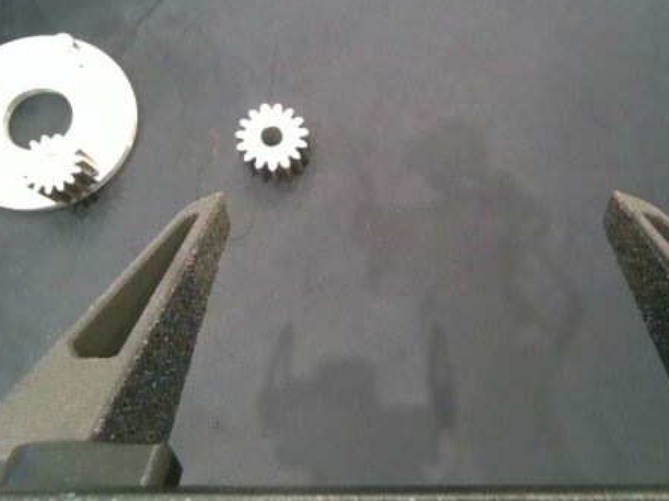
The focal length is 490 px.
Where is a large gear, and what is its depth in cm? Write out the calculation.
Pixel: (271, 146)
Opposite edges: (270, 105), (275, 176)
Size in the image = √((275 − 270)² + (176 − 105)²) = 71 px
Physical size ≈ 5.4 cm
Depth = focal length × physical size ÷ size in the image = 490 × 5.4 ÷ 71 = 37.3 cm
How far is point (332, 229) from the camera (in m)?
0.361
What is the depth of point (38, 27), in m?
0.385
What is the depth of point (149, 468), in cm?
6.1
